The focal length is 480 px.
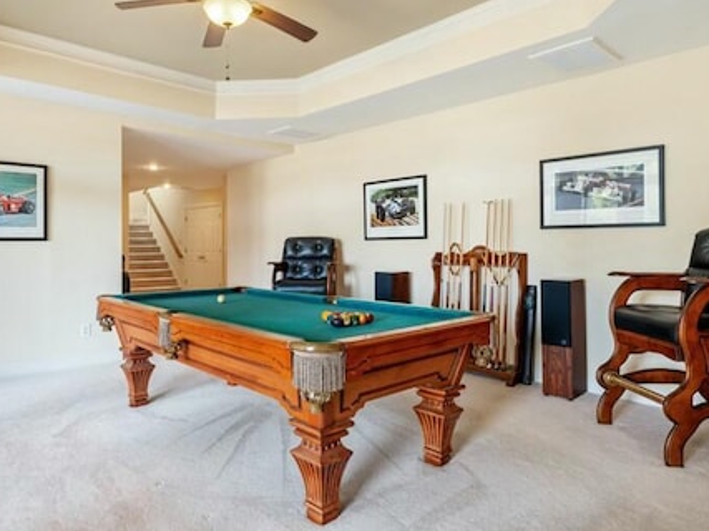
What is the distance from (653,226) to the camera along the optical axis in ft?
11.5

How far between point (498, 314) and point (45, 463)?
3.42 m

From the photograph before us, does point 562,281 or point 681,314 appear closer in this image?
point 681,314

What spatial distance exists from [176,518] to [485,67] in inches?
130

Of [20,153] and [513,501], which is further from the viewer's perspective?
[20,153]

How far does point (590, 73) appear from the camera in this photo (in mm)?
3669

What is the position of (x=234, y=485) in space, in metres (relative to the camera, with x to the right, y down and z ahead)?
(-0.54, 0.97, 2.10)

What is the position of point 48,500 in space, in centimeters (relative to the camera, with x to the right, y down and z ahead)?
(-128, 98, 189)

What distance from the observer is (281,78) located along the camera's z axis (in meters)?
4.38

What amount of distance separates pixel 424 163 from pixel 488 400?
2328mm

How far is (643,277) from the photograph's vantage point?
2.97 m

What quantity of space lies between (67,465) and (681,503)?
2710mm

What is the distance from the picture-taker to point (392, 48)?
3.75m

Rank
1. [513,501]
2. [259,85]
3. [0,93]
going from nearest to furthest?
[513,501] → [0,93] → [259,85]

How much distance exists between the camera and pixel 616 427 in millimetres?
3023

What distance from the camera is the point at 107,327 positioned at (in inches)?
121

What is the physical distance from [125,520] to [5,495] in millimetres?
598

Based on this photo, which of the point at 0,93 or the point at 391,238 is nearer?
the point at 0,93

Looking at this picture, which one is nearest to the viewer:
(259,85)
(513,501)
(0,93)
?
(513,501)

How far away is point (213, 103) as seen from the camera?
177 inches

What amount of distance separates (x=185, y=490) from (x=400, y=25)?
3194mm

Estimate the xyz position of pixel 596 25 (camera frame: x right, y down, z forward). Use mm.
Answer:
(1379, -1392, 2882)

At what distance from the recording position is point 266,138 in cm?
545
